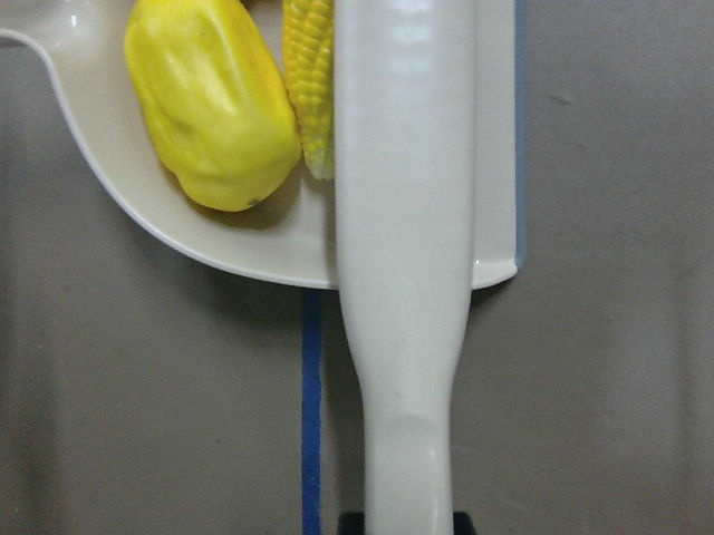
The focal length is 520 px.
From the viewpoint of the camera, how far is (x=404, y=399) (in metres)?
0.13

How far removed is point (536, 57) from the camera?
214mm

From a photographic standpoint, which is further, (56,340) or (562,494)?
(56,340)

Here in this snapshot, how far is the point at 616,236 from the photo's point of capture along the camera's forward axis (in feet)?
0.70

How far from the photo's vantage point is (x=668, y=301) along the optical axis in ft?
0.70

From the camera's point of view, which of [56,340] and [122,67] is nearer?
[122,67]

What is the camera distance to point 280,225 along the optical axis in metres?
0.24

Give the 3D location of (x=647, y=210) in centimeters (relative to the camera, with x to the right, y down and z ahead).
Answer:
(11.8, -2.3, 21.1)

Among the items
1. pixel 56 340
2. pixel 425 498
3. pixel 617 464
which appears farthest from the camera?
pixel 56 340

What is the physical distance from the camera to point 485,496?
23.7cm

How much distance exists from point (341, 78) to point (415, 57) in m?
0.02

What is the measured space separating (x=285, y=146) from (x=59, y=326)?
0.17 meters

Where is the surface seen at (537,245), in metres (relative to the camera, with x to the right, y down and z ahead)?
(0.077, -0.009, 0.221)

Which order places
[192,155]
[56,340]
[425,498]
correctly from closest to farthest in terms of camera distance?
[425,498], [192,155], [56,340]

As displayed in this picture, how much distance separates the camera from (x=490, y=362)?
0.23m

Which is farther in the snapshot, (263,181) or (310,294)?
(310,294)

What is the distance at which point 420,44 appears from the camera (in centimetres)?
12.9

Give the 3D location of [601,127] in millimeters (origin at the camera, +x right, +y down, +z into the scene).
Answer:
(100, -57, 211)

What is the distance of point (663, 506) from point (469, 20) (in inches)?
8.41

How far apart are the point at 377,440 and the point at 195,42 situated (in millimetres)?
157

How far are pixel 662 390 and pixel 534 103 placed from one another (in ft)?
0.43

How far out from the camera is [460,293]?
5.21 inches

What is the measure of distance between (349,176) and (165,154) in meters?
0.11
